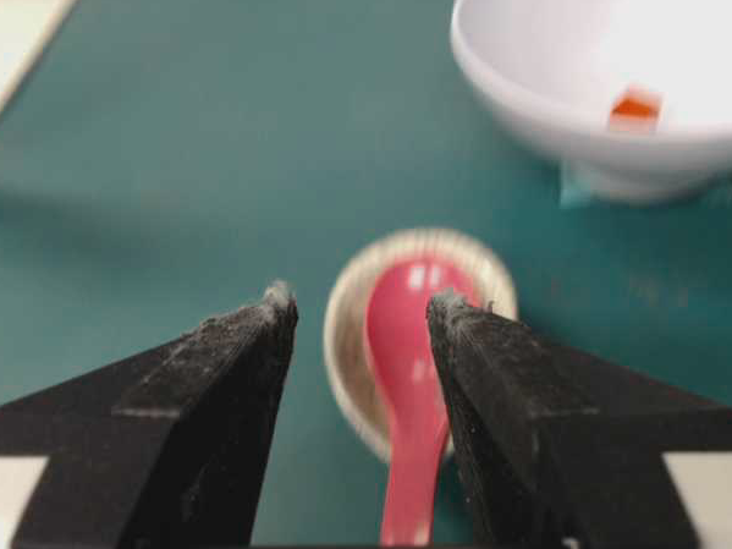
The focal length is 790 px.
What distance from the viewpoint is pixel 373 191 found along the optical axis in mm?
346

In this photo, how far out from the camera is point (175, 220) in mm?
352

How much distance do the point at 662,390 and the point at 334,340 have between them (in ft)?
0.59

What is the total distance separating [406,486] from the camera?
8.66 inches

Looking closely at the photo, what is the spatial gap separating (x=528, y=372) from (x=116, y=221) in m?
0.29

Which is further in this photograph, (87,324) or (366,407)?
(87,324)

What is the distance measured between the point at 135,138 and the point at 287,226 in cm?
11.4

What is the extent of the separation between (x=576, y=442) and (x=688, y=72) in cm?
31.7

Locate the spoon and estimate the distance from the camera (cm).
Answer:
[412, 379], 24.9 cm

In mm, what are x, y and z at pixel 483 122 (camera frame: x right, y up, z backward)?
(54, 70, -367)

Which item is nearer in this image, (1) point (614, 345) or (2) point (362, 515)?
(2) point (362, 515)

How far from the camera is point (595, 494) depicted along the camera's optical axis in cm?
7.3

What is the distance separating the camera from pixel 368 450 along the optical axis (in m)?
0.26

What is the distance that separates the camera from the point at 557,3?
35.5 centimetres

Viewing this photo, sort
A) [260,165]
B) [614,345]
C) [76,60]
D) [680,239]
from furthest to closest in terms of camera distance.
[76,60]
[260,165]
[680,239]
[614,345]

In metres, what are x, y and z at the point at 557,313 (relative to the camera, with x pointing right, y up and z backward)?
(0.069, -0.014, -0.285)

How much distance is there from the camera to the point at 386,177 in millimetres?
351

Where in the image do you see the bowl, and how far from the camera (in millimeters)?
(534,84), 342 millimeters

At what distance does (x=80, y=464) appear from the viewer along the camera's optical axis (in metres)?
0.08
